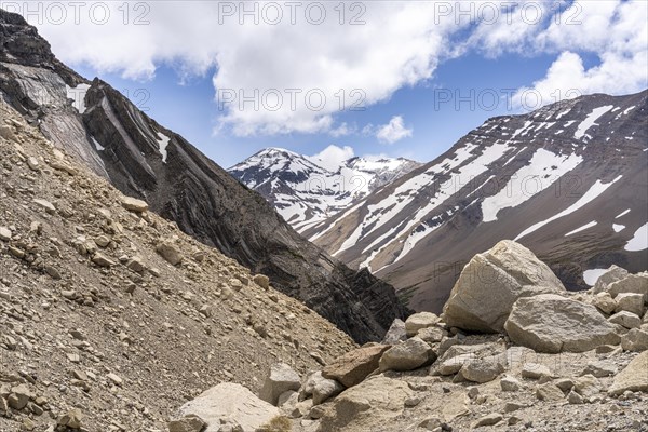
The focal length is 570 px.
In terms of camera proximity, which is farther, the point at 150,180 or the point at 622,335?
the point at 150,180

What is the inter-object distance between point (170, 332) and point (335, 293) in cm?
4471

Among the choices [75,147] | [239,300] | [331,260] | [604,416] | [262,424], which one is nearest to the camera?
[604,416]

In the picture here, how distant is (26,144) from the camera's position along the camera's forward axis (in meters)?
20.2

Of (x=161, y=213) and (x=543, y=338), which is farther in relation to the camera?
(x=161, y=213)

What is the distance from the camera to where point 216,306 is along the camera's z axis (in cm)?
2016

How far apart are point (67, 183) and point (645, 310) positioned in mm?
18156

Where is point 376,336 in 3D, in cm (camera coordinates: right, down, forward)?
(588, 1351, 6378)

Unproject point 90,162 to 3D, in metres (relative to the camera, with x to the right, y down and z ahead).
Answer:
(-23.85, -5.45, 58.00)

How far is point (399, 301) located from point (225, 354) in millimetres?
60056

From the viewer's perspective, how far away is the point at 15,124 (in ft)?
69.4

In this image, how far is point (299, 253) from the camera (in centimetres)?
6250

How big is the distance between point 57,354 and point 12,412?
2355 millimetres

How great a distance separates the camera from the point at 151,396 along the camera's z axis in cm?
1354

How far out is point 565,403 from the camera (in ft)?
33.6

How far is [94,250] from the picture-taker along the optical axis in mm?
17031

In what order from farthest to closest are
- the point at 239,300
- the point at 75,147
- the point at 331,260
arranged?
the point at 331,260 > the point at 75,147 > the point at 239,300

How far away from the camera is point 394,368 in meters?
15.2

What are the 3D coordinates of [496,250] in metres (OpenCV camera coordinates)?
(5.00, 0.99, 16.50)

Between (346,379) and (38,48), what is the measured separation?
79.6 m

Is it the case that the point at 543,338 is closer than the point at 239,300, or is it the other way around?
the point at 543,338

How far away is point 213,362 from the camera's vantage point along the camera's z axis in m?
17.0

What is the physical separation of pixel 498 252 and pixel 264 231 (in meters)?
47.1
